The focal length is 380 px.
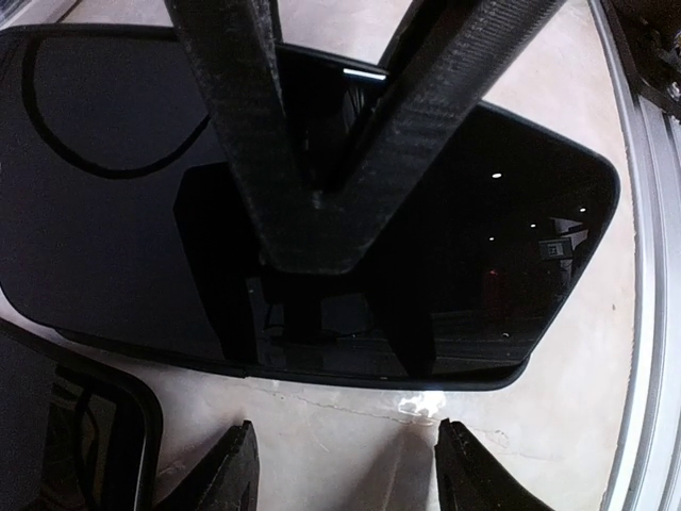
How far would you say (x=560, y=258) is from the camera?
3.21 inches

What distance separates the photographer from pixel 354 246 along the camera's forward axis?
67 mm

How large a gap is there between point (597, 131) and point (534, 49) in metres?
0.053

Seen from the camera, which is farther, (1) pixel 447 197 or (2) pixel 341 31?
(2) pixel 341 31

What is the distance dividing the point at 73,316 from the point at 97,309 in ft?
0.038

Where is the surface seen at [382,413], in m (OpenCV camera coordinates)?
(0.012, 0.046, 0.103)

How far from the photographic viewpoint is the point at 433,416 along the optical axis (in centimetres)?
10.4

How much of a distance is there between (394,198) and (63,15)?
21.1 centimetres

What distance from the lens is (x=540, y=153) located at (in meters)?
0.066

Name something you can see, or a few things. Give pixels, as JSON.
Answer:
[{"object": "glossy slab", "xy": [447, 245]}]

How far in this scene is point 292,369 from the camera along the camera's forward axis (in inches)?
3.88

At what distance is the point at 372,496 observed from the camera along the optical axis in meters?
0.095

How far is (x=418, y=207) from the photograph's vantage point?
0.072 meters

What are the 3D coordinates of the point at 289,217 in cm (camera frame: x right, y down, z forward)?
(-0.9, -0.6, 6.2)

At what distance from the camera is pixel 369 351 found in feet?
0.313

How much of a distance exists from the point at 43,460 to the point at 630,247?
0.233 metres

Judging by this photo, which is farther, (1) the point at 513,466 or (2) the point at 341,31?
(2) the point at 341,31

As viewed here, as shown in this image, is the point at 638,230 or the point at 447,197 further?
the point at 638,230
